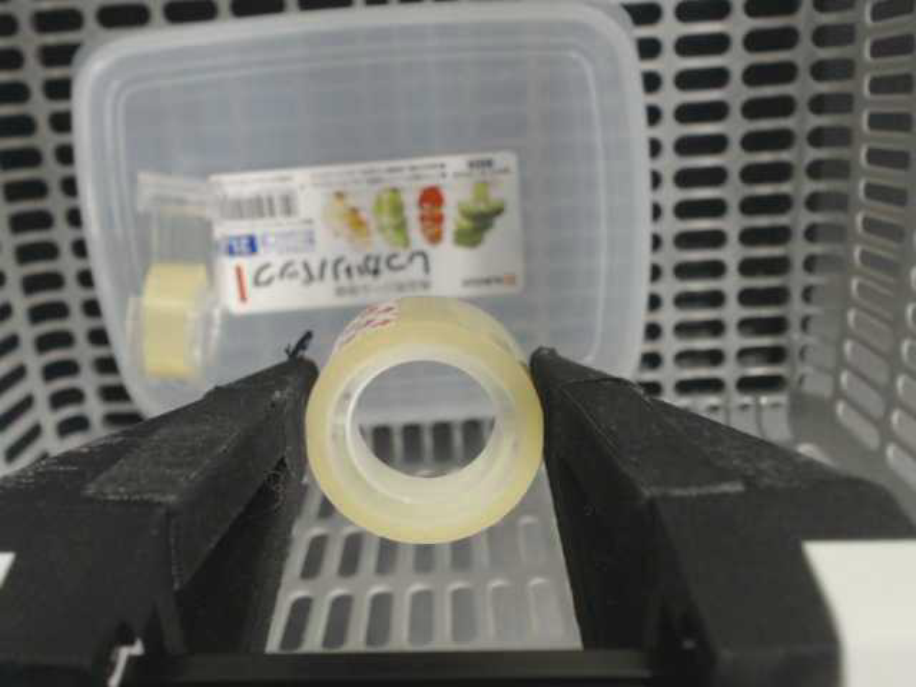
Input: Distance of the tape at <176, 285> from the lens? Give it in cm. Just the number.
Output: 32.1
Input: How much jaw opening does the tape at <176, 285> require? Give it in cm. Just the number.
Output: 1.9
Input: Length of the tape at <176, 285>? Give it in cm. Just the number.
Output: 4.1
